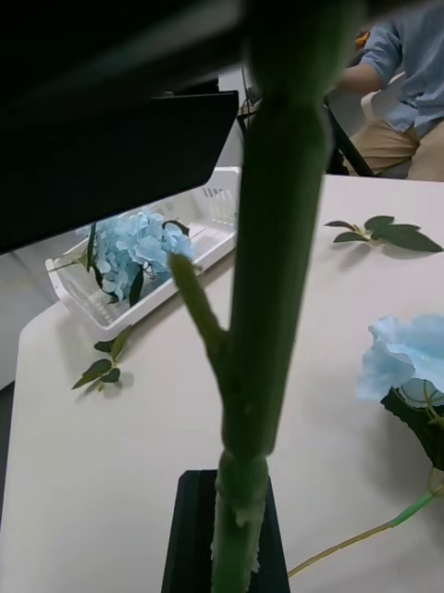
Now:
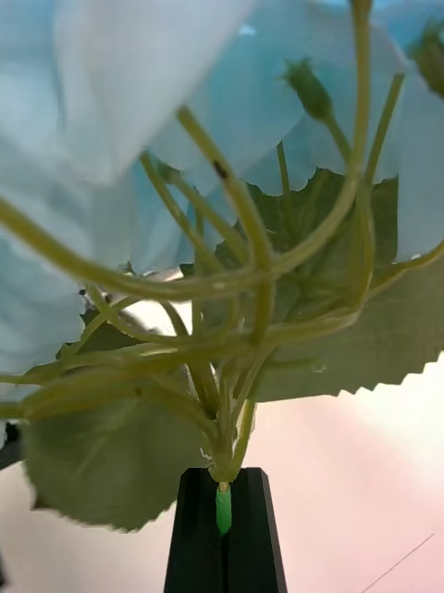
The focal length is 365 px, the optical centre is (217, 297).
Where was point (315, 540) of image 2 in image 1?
out of view
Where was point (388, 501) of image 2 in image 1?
out of view
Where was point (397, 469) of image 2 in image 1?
out of view
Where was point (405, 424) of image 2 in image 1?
out of view
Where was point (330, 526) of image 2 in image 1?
out of view
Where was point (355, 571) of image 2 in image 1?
out of view
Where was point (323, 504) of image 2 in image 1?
out of view
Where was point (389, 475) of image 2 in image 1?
out of view
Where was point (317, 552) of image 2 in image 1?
out of view
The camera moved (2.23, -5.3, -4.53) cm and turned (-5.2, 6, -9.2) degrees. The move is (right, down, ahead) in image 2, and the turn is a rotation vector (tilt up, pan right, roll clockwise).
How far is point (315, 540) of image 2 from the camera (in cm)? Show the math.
In image 1: out of view, so can't triangulate
Depth ≈ 29.0 cm
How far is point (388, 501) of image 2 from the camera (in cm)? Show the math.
In image 1: out of view, so can't triangulate
Depth ≈ 29.8 cm
